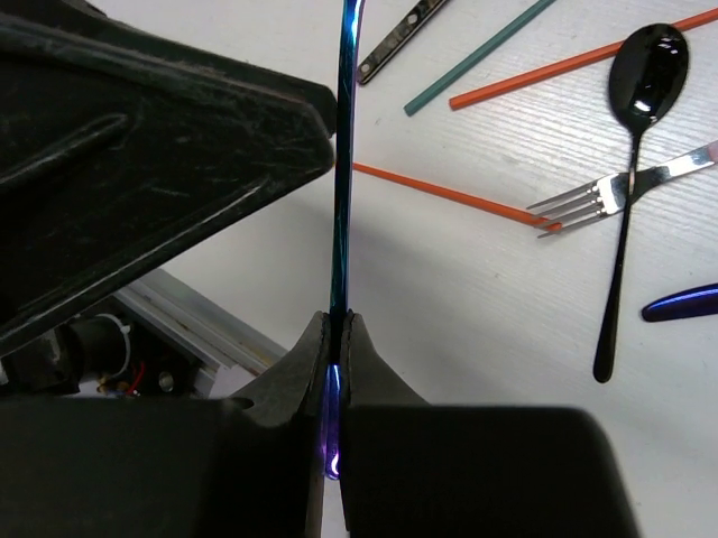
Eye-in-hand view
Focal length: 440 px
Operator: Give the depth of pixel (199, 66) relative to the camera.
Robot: 0.074 m.
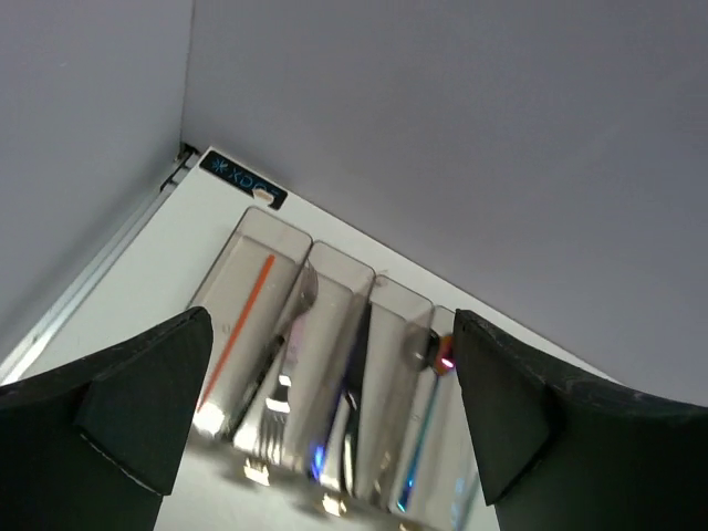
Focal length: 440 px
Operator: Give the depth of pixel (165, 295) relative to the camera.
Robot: 0.444 m.
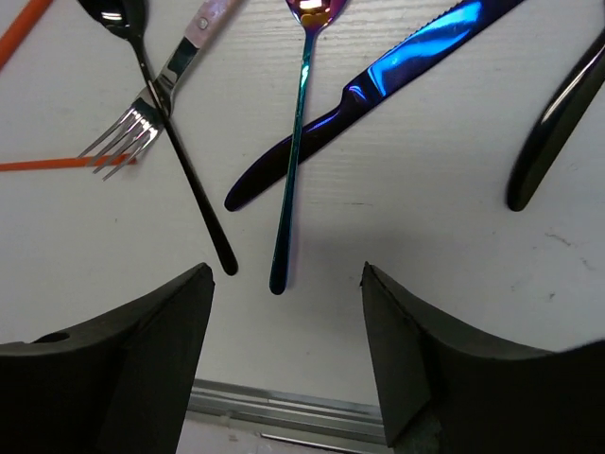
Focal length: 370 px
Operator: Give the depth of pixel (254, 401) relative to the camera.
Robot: 0.301 m.
